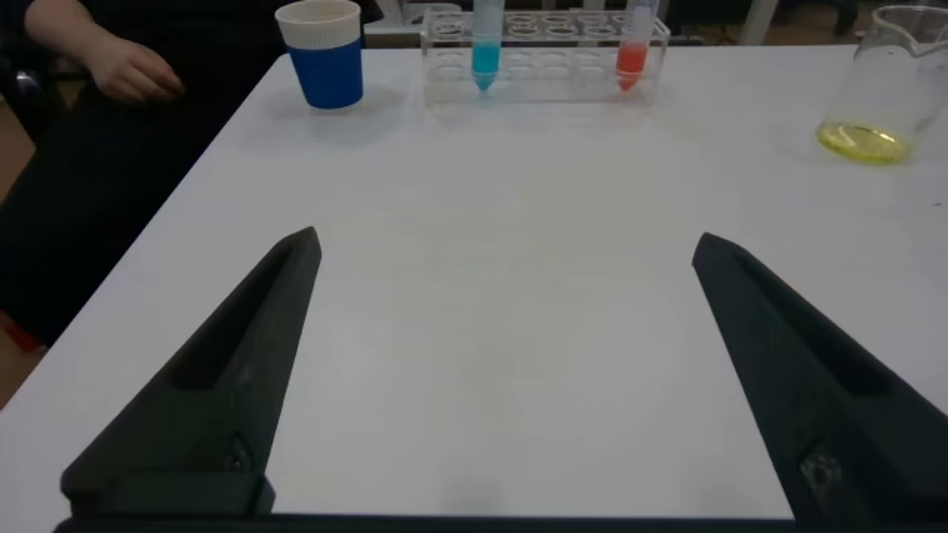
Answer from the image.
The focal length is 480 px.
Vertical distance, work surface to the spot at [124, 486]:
164mm
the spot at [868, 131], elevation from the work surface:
31mm
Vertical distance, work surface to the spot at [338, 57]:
58mm
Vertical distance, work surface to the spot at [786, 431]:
144mm
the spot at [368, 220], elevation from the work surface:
0mm
